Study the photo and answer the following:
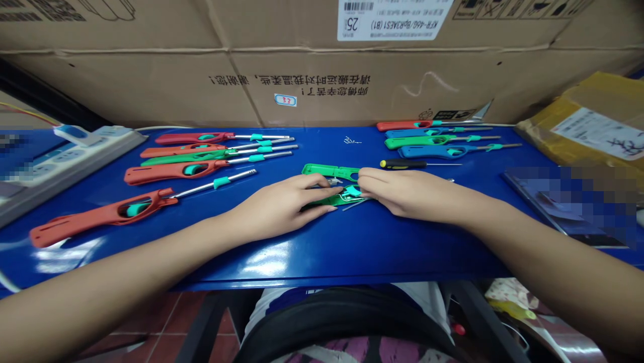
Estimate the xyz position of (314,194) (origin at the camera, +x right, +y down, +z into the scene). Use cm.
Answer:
(-1.6, 2.1, 20.3)

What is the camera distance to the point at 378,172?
0.197 meters

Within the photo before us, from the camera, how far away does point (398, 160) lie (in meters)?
0.290

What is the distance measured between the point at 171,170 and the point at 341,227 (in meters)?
0.307

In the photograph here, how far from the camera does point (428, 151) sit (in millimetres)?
311

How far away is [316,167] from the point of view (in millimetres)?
298

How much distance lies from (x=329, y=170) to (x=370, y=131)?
186 millimetres

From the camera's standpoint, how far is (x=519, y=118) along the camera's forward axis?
396mm

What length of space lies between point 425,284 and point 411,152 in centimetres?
36.5

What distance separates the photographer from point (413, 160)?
0.295 m

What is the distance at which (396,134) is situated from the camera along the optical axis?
1.157 feet

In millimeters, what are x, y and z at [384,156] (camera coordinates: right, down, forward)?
(117, -67, 331)

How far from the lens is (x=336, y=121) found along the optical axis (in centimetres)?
38.7

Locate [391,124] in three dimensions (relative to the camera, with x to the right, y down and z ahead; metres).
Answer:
(0.151, -0.175, 0.378)

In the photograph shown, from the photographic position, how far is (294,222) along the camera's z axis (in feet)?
0.625

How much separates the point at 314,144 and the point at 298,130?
0.089m
